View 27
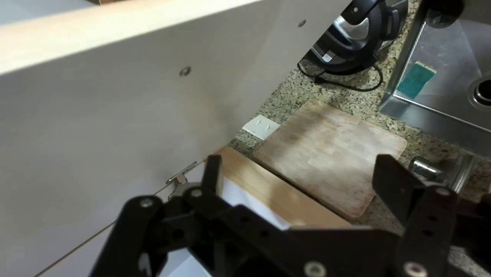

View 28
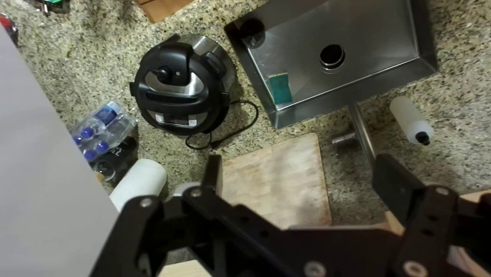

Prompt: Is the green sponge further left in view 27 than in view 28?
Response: no

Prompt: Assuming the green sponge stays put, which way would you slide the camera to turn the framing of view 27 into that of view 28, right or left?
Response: right

